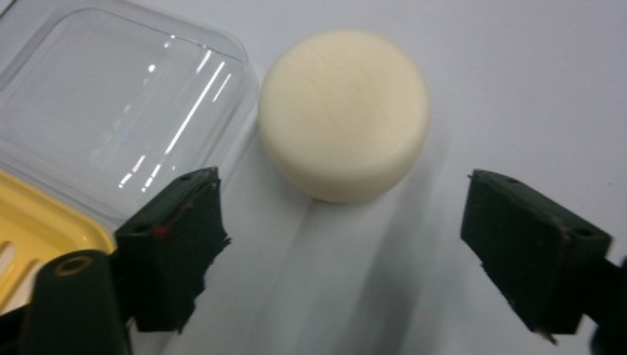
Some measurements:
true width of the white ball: 2.3 in
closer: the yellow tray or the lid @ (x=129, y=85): The yellow tray
